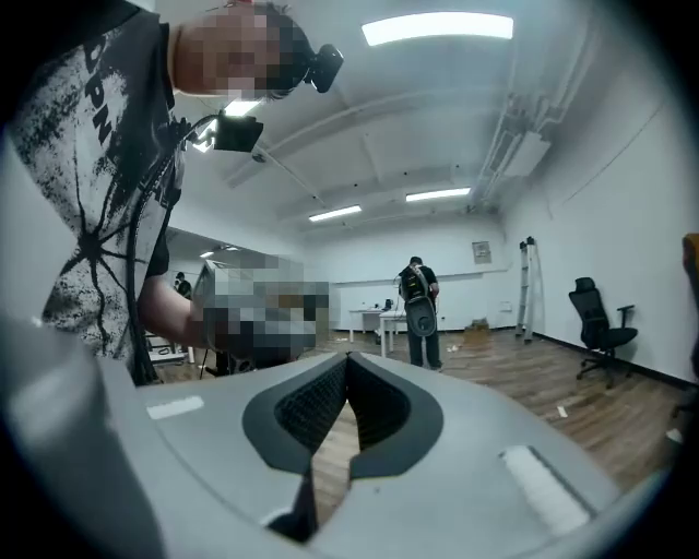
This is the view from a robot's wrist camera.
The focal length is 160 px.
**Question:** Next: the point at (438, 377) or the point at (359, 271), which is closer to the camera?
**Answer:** point at (438, 377)

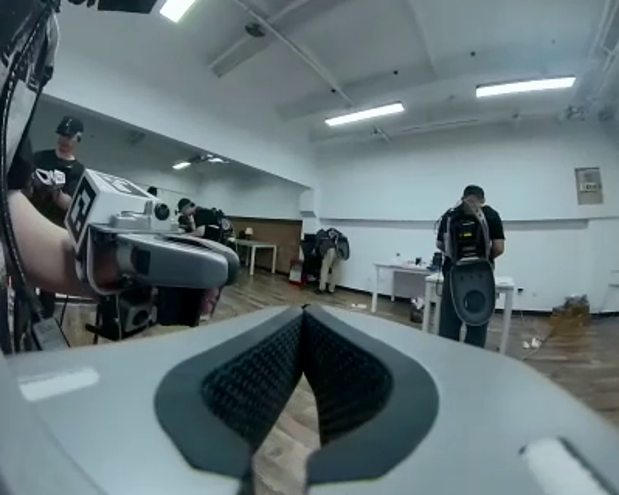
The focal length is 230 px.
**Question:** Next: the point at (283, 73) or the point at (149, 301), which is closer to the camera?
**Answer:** point at (149, 301)

